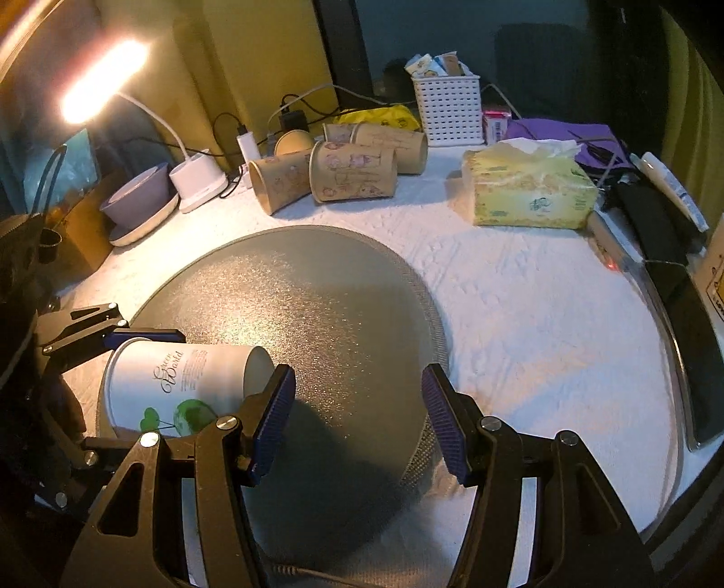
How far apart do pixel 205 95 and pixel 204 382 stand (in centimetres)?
50.0

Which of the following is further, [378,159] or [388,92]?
[388,92]

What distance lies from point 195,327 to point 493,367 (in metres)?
0.23

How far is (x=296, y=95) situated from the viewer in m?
0.35

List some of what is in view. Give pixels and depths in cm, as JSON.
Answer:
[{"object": "purple bowl", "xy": [140, 199], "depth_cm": 35.5}, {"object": "lamp", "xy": [195, 177], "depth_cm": 41.5}, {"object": "cup", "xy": [181, 385], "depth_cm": 9.8}, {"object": "white table", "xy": [543, 317], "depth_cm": 15.3}, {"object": "white basket", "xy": [448, 109], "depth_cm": 33.0}, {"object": "tissue pack", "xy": [530, 190], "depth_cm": 18.6}]

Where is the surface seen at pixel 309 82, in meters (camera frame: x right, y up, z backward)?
(-0.083, 0.363, -0.366)

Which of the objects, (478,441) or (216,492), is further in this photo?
(478,441)

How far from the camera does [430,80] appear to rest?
0.986 ft

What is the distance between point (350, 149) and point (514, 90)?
1.919 feet

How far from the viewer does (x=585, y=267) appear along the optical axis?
0.550ft

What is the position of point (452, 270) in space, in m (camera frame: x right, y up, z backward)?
(0.070, 0.019, -0.199)

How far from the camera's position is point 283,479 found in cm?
12.0

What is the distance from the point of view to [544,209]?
0.19m

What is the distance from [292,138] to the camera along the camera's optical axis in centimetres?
36.1

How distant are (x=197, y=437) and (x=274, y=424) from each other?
2.9cm

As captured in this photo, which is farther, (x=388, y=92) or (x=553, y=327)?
(x=388, y=92)

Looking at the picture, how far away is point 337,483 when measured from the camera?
116mm

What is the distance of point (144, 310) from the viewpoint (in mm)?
244
